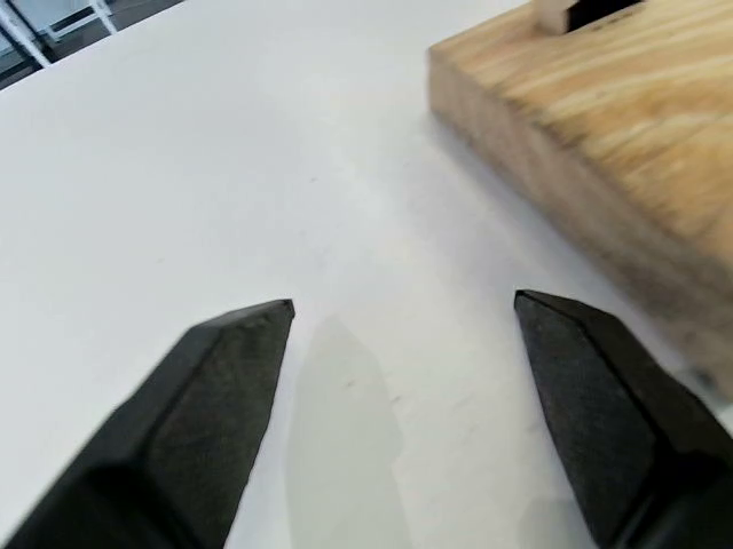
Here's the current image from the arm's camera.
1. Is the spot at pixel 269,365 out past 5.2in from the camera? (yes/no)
no
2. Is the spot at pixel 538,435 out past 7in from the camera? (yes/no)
no
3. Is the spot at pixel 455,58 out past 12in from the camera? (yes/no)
no
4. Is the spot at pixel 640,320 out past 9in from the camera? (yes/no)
no
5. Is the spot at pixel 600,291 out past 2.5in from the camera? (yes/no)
yes
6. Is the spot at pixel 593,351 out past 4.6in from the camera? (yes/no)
no
